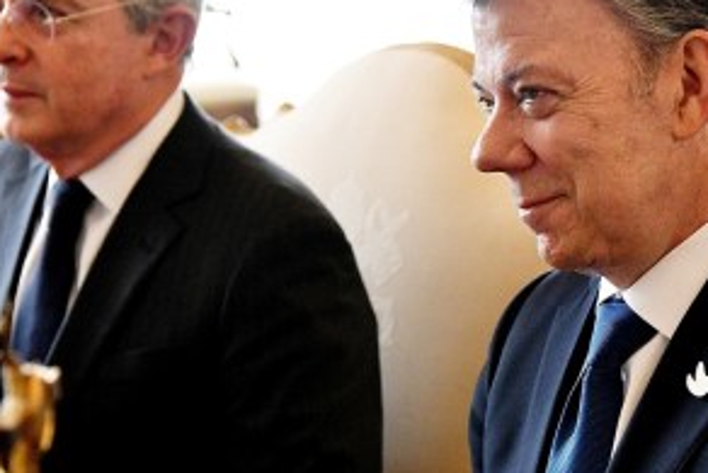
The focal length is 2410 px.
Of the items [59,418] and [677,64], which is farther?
[59,418]

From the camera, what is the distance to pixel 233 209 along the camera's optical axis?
105 inches

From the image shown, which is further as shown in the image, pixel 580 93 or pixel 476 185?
pixel 476 185

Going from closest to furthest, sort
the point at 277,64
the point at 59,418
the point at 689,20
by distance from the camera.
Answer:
1. the point at 689,20
2. the point at 59,418
3. the point at 277,64

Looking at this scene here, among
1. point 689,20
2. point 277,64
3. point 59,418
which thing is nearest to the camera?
point 689,20

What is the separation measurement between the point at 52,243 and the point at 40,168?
0.18 metres

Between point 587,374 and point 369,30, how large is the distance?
23.4 feet

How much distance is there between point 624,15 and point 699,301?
234mm

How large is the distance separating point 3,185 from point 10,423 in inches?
70.1

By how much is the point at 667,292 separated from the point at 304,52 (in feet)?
23.0

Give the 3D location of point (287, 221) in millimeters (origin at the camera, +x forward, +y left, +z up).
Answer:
(2635, 73, 16)

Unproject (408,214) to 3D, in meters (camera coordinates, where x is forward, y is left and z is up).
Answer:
(2.79, -0.06, 0.03)

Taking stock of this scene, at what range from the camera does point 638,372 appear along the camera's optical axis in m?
1.94

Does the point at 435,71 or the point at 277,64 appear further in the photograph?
the point at 277,64

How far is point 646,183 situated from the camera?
6.21 feet

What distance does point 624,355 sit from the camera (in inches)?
76.5

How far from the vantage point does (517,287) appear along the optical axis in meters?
2.71

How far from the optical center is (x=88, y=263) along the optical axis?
274 cm

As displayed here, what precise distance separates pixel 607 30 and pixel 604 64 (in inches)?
1.0

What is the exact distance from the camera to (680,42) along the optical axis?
187 cm

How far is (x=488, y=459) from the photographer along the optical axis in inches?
83.2

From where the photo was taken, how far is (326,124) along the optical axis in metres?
2.95

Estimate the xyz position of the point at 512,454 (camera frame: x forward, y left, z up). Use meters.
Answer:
(2.07, -0.14, -0.19)
